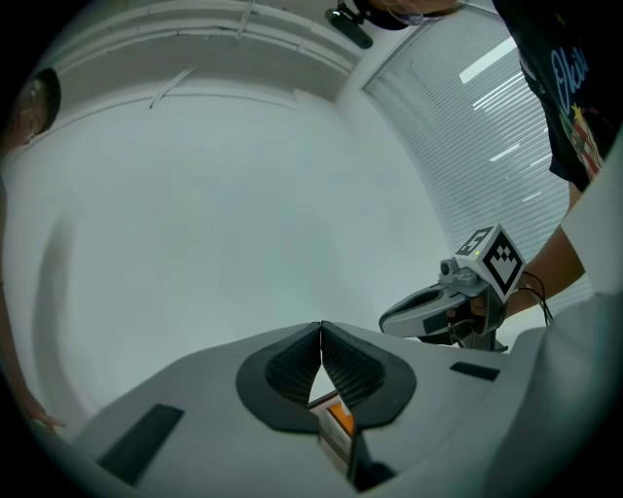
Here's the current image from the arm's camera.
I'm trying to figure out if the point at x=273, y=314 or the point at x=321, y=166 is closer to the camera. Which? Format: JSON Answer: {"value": "point at x=273, y=314"}
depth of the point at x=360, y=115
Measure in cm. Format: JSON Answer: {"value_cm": 92}
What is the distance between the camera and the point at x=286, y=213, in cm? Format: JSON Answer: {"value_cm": 55}
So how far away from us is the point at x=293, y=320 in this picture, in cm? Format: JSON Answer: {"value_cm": 45}
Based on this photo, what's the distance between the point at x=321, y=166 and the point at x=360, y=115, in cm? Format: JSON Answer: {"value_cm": 76}
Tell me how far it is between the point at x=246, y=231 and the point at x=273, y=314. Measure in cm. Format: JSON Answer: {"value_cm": 28}
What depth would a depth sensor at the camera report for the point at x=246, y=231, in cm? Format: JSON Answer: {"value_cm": 47}
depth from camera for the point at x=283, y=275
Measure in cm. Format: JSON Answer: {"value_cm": 48}
